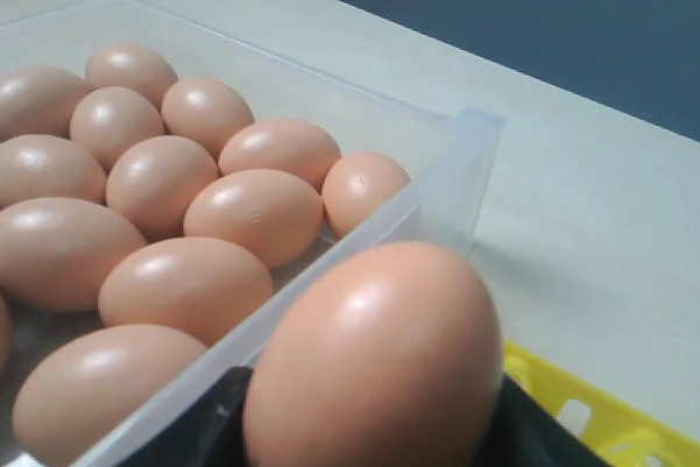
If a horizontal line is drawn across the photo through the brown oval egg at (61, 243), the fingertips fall below it.
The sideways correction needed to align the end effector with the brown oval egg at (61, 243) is 4.3 inches to the left.
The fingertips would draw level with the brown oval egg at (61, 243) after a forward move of 3.8 inches.
